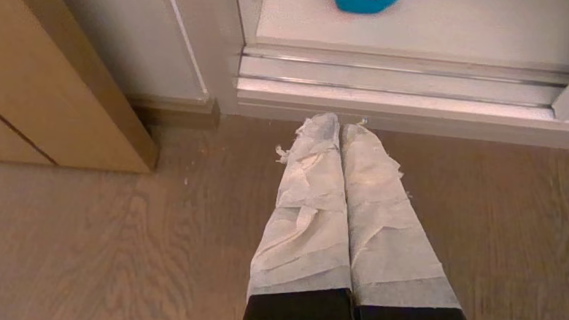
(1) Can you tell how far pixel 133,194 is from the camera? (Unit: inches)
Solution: 30.7
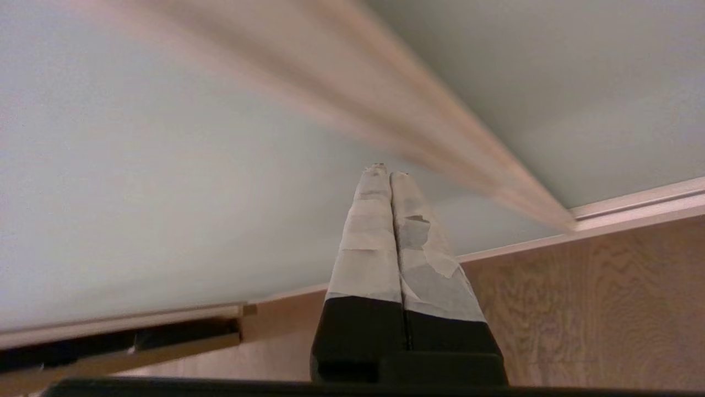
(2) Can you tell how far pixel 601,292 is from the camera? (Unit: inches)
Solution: 25.5
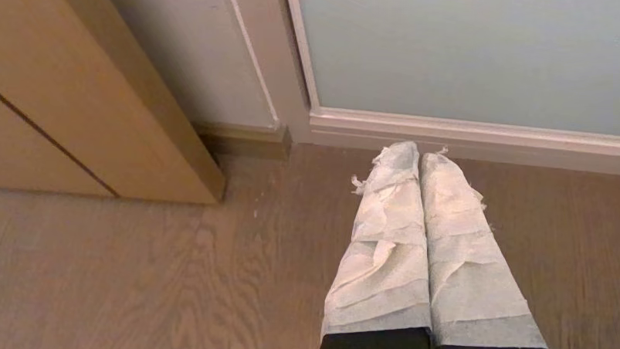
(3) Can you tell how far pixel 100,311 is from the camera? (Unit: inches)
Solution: 29.8
